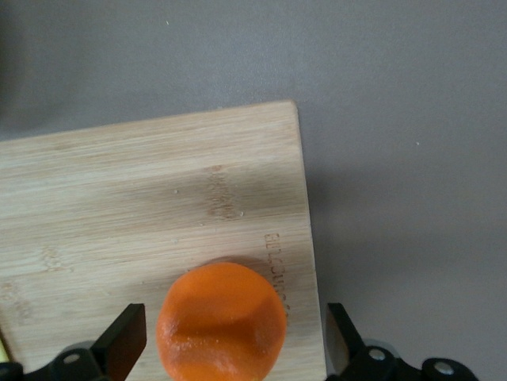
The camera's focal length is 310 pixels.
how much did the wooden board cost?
can't tell from the photo
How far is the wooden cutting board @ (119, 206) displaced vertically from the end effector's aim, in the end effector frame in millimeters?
Up: 50 mm
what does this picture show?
a round orange object sits on a light wooden board on a grey surface, with two black gripper fingers at the bottom of the view.
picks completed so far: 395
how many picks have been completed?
395 picks
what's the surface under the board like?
a plain grey surface
